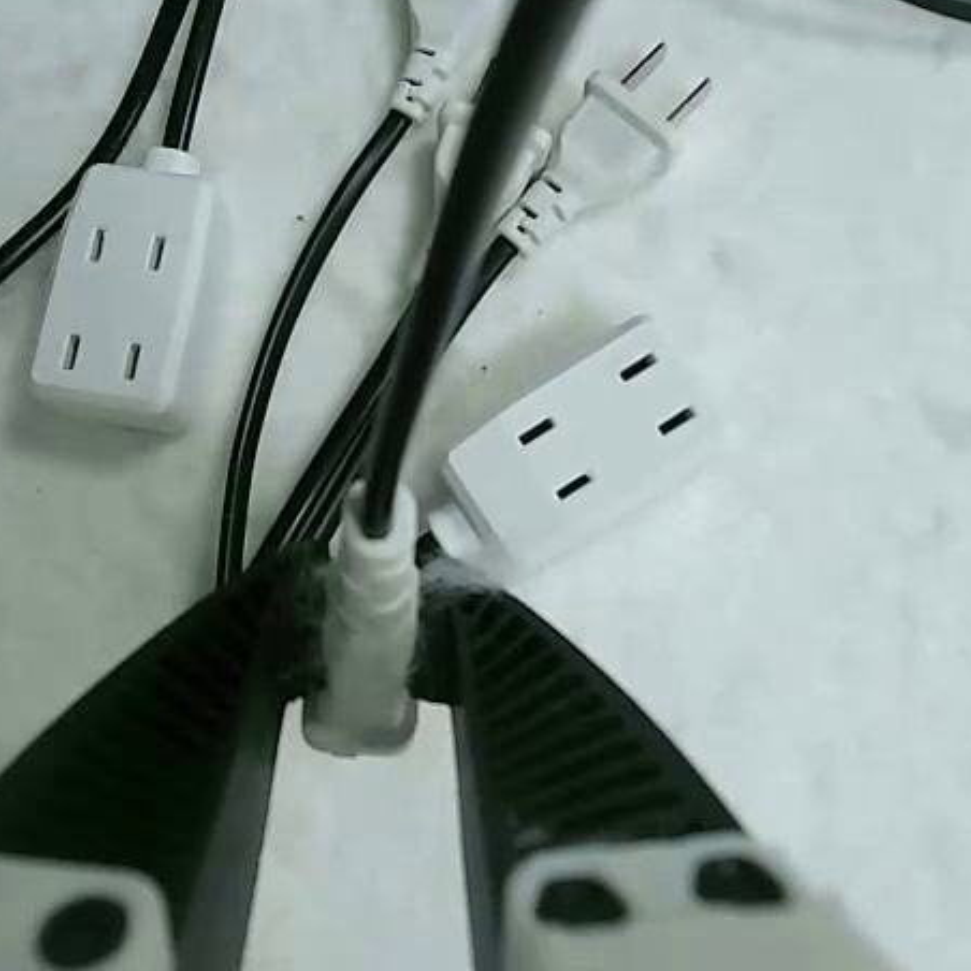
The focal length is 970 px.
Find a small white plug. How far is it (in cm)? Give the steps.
Position in the image: (619, 138)
Endpoints: (562, 129), (648, 182)
Size in pixels = √((648 - 562)² + (182 - 129)²) = 101 px
True size ≈ 2.1 cm
Distance from the camera = focal length × true size / size in pixels = 970 × 2.1 / 101 = 20.2 cm
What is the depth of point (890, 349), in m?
0.193
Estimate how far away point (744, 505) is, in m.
0.188
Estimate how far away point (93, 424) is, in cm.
20.0
